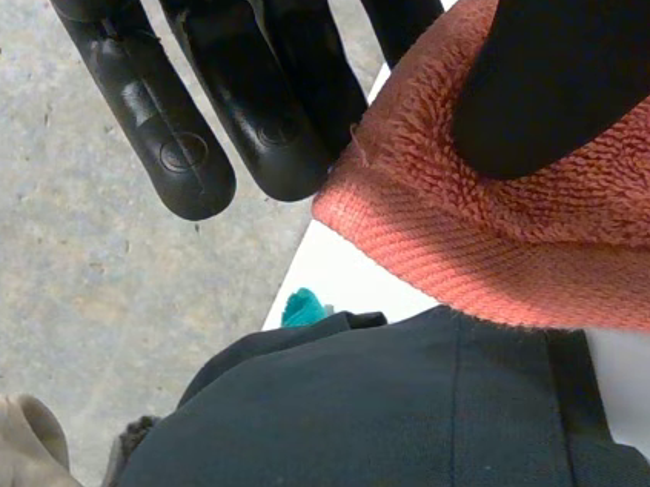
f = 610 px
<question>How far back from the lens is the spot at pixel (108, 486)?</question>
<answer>Relative to the camera, the spot at pixel (108, 486) sits at a depth of 24.1 centimetres.</answer>
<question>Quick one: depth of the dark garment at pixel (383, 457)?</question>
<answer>The photo places the dark garment at pixel (383, 457) at a depth of 17.4 centimetres.</answer>
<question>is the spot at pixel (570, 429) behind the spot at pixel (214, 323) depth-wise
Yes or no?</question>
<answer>no</answer>
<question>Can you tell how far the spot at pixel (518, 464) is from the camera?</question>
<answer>The estimated depth of the spot at pixel (518, 464) from the camera is 16.2 centimetres.</answer>
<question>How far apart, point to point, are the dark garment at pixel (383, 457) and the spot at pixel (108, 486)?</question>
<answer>The Euclidean distance from the dark garment at pixel (383, 457) to the spot at pixel (108, 486) measures 12.4 centimetres.</answer>
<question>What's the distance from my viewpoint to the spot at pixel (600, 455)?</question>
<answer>Along the camera's viewing axis, the spot at pixel (600, 455) is 16.4 centimetres out.</answer>
